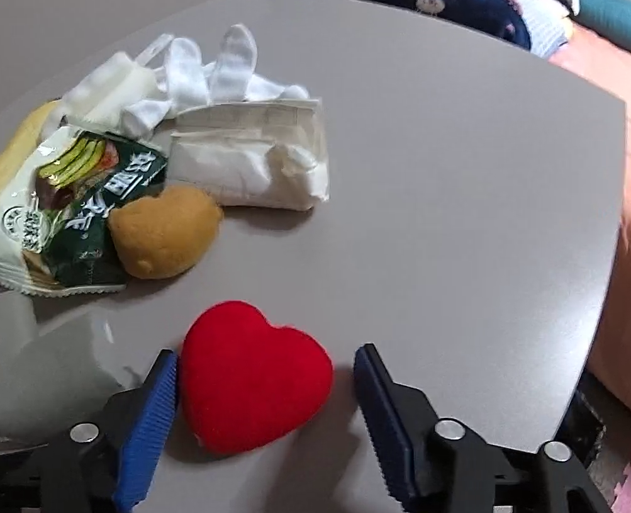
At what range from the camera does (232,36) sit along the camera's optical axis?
0.685 ft

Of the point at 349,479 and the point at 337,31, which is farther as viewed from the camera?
the point at 337,31

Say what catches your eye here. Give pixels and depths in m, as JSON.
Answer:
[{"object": "red heart", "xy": [254, 381], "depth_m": 0.106}]

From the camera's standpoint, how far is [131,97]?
8.09 inches

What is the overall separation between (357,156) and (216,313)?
0.381ft

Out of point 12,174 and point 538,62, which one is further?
point 538,62

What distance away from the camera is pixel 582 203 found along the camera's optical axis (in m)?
0.174

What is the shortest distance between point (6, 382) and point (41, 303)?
65 millimetres

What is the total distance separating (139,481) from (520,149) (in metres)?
0.236

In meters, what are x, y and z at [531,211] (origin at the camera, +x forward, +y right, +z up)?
(0.171, 0.109, 0.022)

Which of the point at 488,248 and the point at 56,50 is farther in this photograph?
the point at 56,50

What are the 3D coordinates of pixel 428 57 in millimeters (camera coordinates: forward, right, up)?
(272, 95, 158)

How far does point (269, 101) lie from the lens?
6.88 inches

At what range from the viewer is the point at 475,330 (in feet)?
0.445

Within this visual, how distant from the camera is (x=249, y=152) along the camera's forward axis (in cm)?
16.6

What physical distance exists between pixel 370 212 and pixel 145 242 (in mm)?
96

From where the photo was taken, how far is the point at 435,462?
71 mm

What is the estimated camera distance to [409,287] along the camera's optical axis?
5.83 inches
